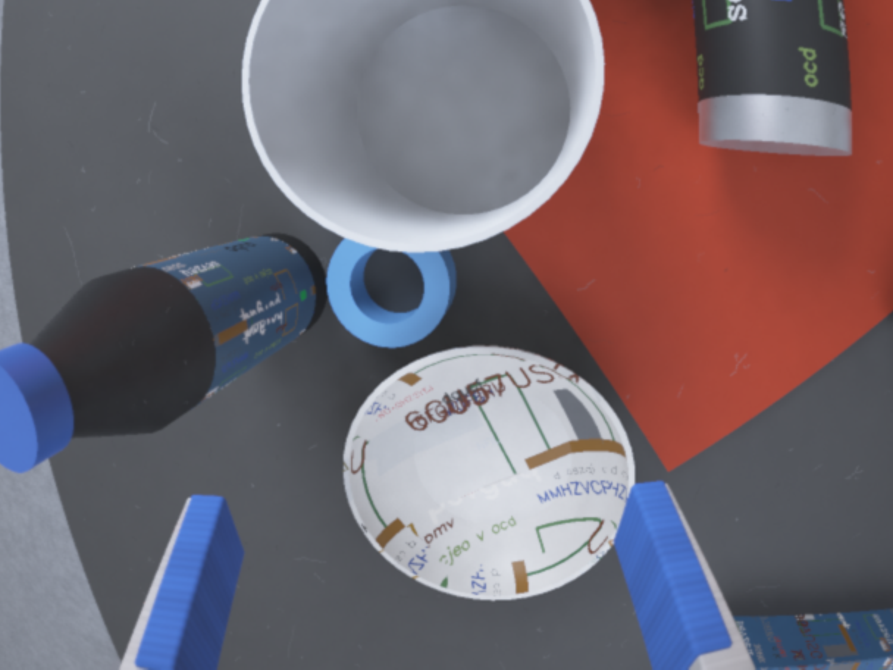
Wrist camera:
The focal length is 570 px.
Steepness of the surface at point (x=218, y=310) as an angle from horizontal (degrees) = 90
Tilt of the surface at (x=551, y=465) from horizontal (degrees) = 0
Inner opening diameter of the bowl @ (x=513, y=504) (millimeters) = 119
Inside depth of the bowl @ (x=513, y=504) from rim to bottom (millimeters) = 27
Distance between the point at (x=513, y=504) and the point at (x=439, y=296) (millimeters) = 107
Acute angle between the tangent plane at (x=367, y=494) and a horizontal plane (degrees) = 59
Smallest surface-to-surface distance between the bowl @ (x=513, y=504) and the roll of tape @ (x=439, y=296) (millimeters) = 10
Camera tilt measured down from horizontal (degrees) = 72
